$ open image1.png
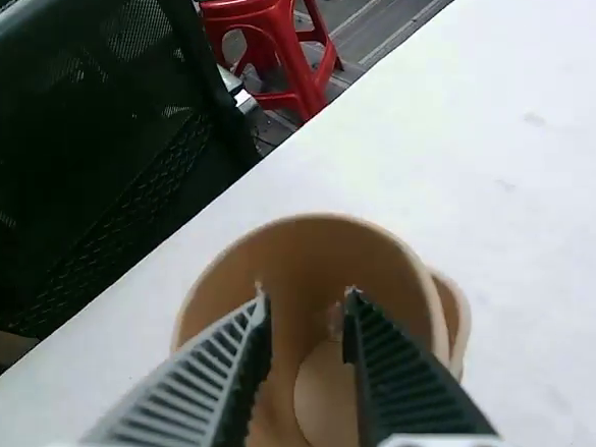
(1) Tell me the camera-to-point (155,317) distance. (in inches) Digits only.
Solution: 12.3
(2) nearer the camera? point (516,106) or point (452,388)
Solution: point (452,388)
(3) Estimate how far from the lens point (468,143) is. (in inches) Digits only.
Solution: 12.1
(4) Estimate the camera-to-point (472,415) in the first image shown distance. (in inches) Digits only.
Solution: 3.3
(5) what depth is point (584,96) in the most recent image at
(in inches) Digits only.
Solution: 11.9
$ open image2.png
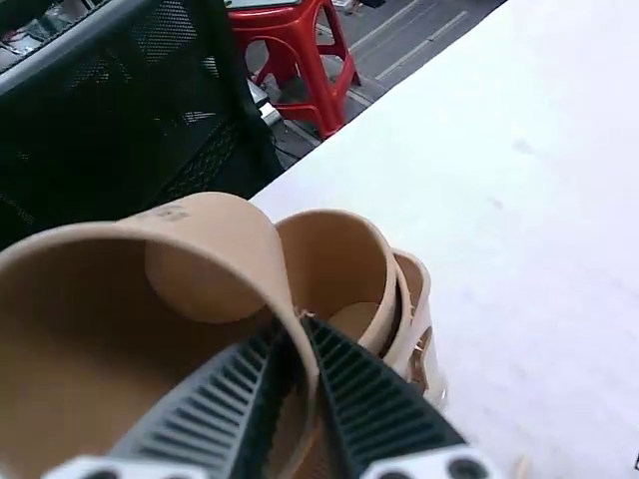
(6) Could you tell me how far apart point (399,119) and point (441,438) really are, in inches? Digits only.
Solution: 13.3
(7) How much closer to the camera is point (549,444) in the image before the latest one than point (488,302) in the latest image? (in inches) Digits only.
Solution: 3.2
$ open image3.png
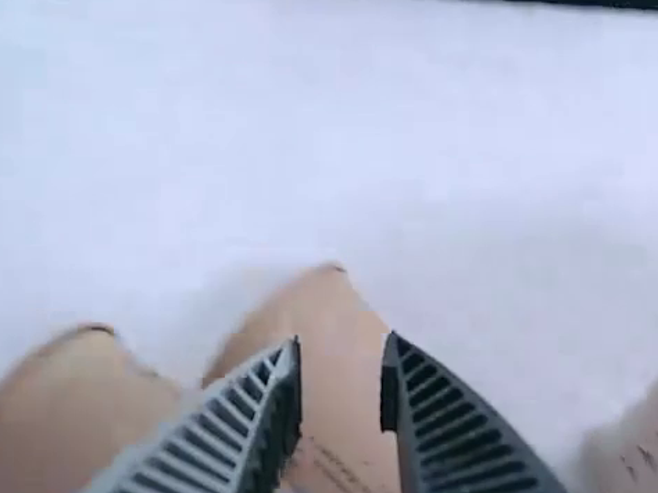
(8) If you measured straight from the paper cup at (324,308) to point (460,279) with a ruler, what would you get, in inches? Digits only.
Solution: 3.6
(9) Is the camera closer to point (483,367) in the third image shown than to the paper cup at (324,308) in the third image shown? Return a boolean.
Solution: false
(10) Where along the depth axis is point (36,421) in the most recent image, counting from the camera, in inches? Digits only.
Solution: 7.3
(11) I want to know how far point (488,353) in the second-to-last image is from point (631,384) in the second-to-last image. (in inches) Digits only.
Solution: 3.2
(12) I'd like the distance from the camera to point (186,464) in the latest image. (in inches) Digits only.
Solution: 3.6
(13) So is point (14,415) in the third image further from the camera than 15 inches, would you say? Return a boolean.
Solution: false
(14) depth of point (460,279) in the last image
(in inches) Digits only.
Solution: 10.9
